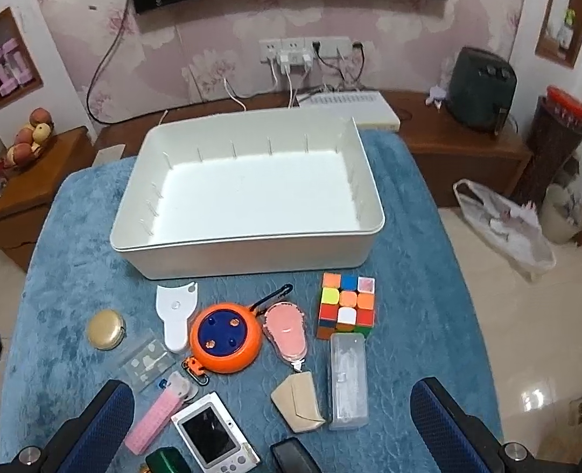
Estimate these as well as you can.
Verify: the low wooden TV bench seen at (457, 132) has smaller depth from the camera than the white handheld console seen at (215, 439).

No

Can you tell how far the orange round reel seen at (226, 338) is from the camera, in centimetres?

32.5 cm

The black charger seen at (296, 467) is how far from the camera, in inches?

9.9 in

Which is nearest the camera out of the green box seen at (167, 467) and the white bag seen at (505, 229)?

The green box

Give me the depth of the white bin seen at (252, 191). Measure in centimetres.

49.4 cm

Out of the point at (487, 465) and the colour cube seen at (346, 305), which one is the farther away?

The colour cube seen at (346, 305)

